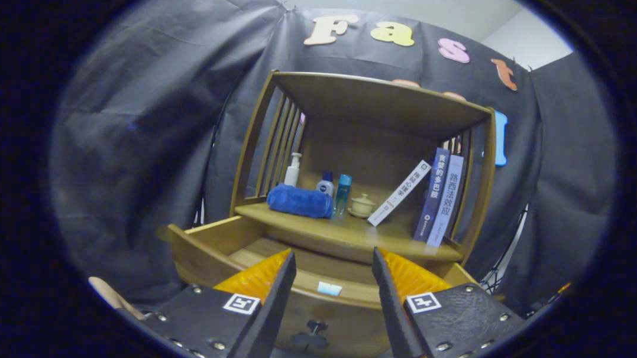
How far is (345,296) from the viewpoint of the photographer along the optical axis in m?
0.315

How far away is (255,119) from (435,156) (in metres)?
0.446

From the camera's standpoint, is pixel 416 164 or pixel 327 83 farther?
pixel 416 164

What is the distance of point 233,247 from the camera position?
404mm

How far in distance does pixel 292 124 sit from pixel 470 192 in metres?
0.777

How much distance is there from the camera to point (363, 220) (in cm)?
57.6

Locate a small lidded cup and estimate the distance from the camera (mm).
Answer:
[362,205], 579 mm

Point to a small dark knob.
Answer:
(313,329)

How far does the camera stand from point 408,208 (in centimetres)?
62.7

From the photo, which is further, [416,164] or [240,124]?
[240,124]

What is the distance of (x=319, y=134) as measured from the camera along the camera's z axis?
0.737 meters

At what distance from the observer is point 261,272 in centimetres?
9.7

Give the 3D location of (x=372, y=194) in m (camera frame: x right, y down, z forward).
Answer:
(0.194, 0.066, 0.682)

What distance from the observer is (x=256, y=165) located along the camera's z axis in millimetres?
770

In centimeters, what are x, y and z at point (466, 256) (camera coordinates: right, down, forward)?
(31.1, 19.5, 29.0)

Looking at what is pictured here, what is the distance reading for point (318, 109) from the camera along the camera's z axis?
2.061 feet

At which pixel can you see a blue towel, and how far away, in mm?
[299,200], 484 mm

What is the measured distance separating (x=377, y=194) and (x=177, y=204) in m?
0.784

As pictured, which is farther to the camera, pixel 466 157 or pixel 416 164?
pixel 416 164

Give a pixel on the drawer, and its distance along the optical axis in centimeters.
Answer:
(232, 246), 39.9 centimeters

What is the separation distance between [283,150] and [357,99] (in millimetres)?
296

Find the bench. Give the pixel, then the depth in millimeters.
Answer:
(356, 234), 420 millimeters
